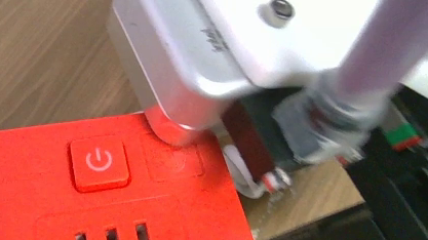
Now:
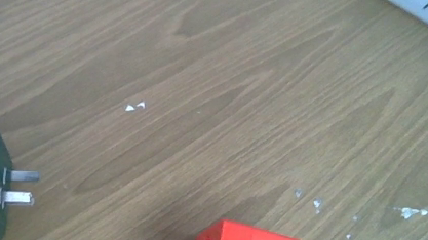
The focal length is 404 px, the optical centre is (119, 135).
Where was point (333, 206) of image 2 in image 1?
out of view
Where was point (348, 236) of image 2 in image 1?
out of view
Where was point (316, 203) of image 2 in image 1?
out of view
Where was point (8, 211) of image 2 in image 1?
out of view
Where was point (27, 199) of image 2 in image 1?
out of view
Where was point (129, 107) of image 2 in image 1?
out of view
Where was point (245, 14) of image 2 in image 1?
out of view
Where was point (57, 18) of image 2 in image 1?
out of view
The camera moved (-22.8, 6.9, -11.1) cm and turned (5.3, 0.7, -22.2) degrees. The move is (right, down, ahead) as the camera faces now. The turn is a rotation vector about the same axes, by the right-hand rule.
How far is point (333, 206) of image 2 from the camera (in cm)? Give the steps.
Match in image 1: out of view, so can't triangulate
Estimated depth: about 28.7 cm
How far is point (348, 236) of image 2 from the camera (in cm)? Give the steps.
Match in image 1: out of view, so can't triangulate
Estimated depth: about 27.9 cm
